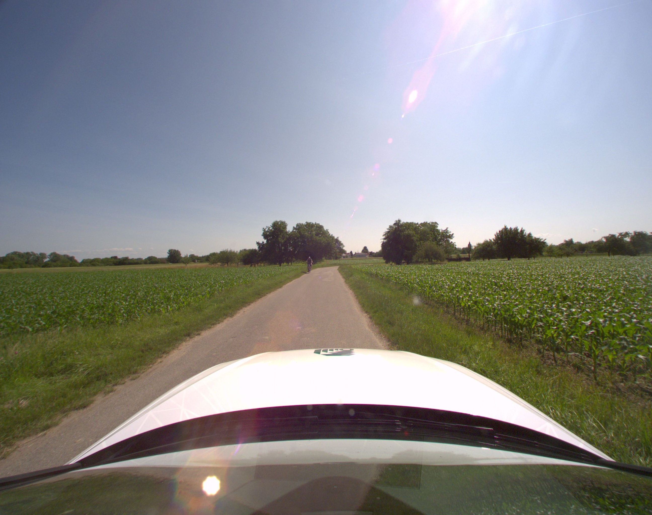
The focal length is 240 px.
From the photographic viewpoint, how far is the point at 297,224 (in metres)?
71.4

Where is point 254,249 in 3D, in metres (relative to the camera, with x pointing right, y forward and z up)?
(-20.83, 67.16, 1.67)

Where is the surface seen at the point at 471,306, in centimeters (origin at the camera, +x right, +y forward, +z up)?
(393, 682, -139)

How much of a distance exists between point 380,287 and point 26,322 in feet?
39.0

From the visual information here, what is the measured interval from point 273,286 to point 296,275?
27.7 feet

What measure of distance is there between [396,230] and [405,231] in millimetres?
2652

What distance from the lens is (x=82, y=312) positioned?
9.57m

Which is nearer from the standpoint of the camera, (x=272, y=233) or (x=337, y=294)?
(x=337, y=294)

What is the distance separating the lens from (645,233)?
64779mm

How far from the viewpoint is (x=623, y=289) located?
10.2 metres

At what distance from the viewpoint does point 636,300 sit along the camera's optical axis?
8.20m

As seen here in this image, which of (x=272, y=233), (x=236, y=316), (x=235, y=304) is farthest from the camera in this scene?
(x=272, y=233)

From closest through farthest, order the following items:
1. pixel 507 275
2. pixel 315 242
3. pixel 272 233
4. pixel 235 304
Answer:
pixel 235 304, pixel 507 275, pixel 315 242, pixel 272 233

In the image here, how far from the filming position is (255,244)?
70.3 meters

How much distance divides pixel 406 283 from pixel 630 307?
22.7 ft

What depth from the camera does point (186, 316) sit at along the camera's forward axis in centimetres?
673

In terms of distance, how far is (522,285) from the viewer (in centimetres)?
1148

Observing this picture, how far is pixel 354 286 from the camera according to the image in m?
12.3

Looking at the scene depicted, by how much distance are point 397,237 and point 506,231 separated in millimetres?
33777

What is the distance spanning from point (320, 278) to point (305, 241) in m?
48.5

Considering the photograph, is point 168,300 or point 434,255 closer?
point 168,300

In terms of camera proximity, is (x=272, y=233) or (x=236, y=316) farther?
(x=272, y=233)

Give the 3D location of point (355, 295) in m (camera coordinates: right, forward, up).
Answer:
(0.99, 9.74, -1.56)
